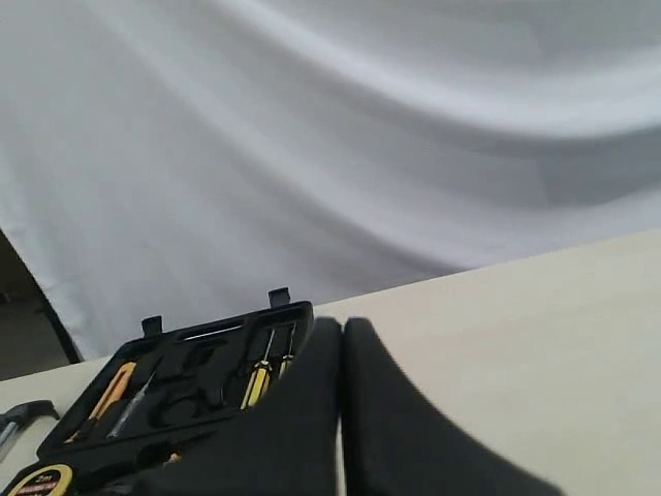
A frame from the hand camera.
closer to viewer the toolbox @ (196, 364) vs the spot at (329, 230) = The toolbox @ (196, 364)
